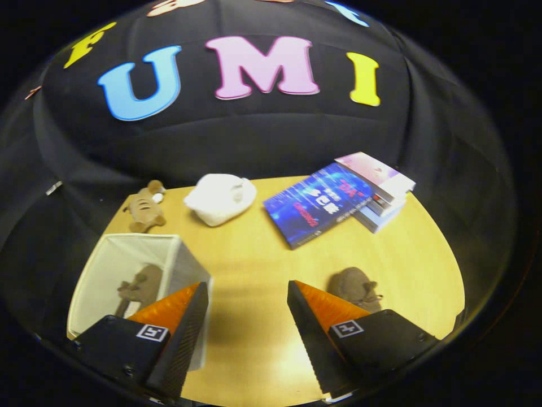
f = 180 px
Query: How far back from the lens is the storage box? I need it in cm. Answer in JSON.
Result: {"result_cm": 30.5}
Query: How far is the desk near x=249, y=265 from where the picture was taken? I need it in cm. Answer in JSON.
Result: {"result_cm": 38.8}
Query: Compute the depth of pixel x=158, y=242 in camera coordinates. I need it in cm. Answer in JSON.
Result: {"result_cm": 27.3}
